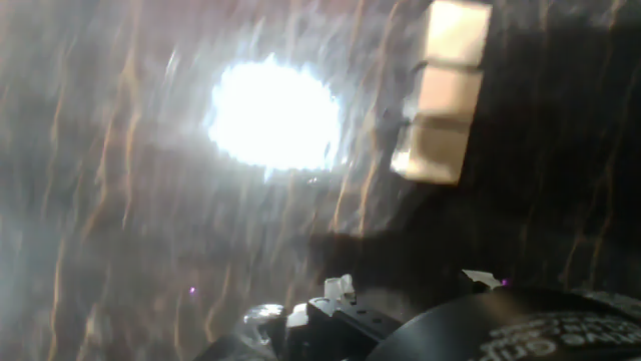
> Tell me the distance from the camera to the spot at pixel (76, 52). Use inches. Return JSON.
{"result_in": 10.3}
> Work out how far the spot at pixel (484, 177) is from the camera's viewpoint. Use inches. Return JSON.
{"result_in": 10.8}
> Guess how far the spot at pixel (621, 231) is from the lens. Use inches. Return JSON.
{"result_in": 11.0}
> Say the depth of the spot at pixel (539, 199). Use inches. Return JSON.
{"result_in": 10.9}
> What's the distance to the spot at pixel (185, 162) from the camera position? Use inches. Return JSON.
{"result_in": 10.6}
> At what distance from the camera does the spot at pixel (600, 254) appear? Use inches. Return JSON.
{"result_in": 11.0}
